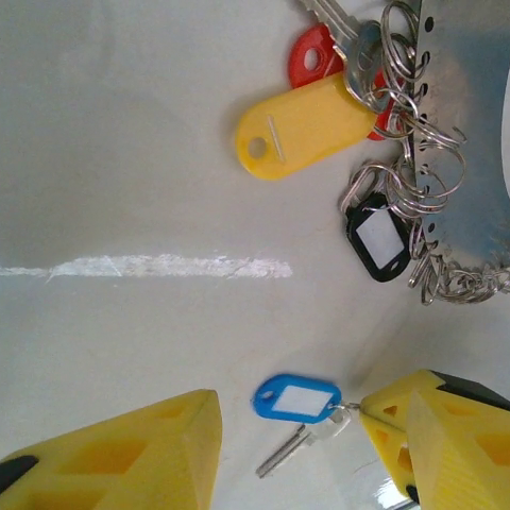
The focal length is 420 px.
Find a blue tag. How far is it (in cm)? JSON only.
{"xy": [289, 397], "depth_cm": 18.4}
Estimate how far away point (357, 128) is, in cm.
12.9
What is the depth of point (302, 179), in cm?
13.6
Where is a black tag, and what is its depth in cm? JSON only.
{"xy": [376, 233], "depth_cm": 16.0}
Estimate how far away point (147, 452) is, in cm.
6.7
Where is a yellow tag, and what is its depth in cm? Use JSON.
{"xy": [301, 126], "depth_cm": 11.9}
